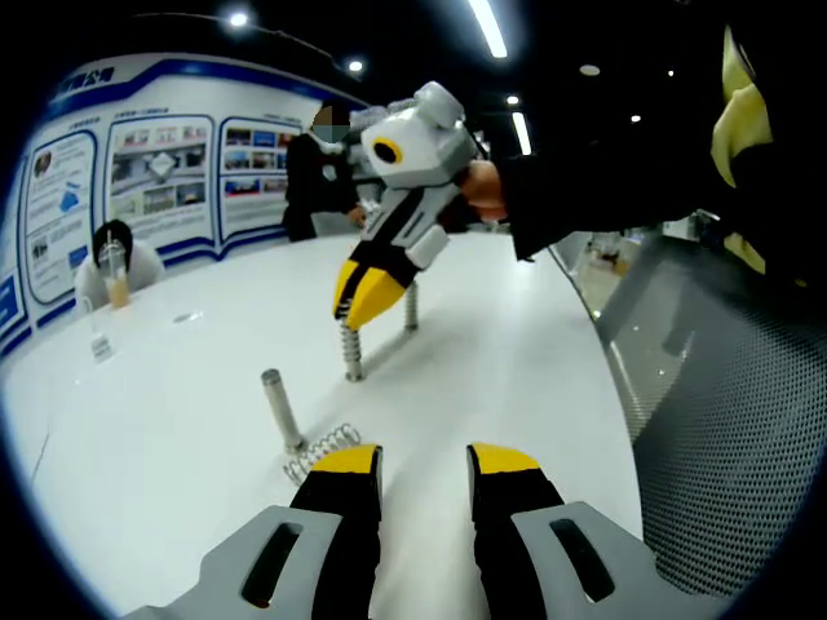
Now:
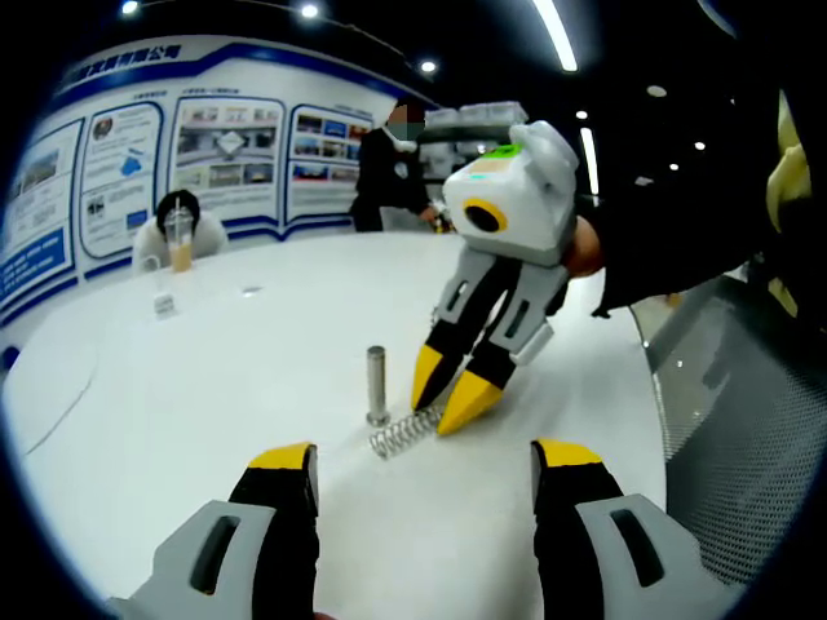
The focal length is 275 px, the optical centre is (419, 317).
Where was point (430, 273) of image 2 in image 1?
hidden
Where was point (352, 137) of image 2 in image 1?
[280, 146]
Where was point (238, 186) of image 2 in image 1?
[172, 210]
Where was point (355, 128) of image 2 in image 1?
[284, 136]
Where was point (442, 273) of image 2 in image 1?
hidden
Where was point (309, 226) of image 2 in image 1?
[244, 242]
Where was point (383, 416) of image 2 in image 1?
[299, 441]
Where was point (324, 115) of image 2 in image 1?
[253, 126]
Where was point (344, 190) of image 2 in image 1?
[275, 201]
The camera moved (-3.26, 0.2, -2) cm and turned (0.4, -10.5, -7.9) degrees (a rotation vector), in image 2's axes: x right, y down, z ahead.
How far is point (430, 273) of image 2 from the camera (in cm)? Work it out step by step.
Same point in image 1: hidden, so can't triangulate
Depth by eye ~ 60.3 cm
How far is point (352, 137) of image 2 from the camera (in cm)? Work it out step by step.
Same point in image 1: (280, 146)
Lens distortion: too large to triangulate
Depth by eye ~ 228.2 cm
